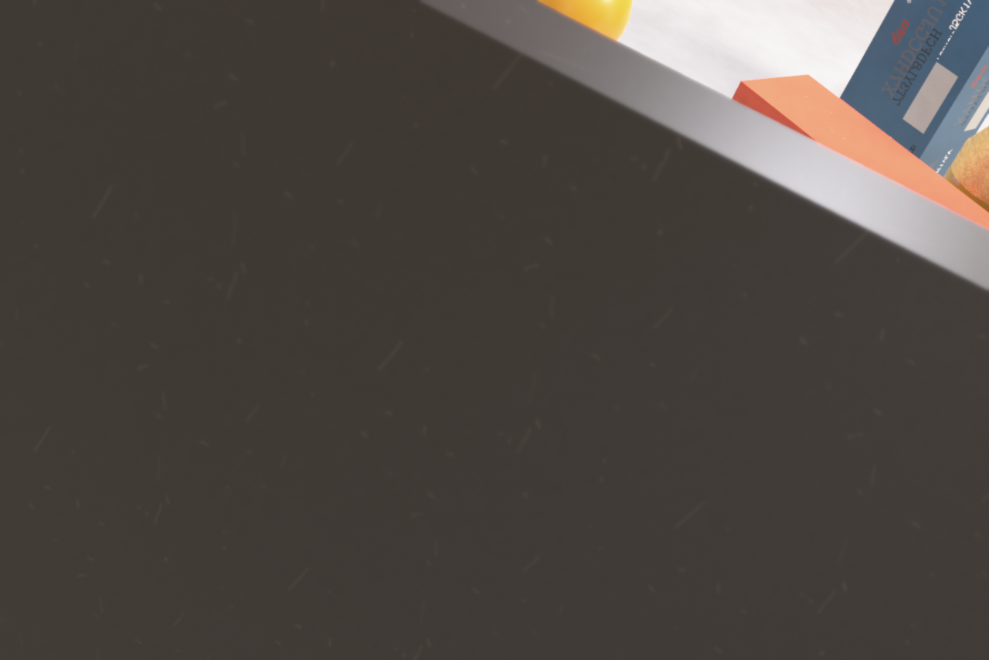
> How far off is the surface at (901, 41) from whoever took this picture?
The surface at (901, 41) is at a depth of 0.916 metres.
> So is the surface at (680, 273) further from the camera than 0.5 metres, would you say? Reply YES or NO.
NO
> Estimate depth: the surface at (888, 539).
Seen from the camera, the surface at (888, 539) lies at a depth of 0.232 metres.
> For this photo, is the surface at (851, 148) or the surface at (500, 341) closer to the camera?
The surface at (851, 148) and the surface at (500, 341) differ in depth, and the closer of them is the surface at (500, 341).
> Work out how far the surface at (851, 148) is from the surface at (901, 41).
A string stretched from the surface at (851, 148) to the surface at (901, 41) would measure 0.220 metres.
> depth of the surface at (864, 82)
The surface at (864, 82) lies at roughly 0.938 metres from the camera.
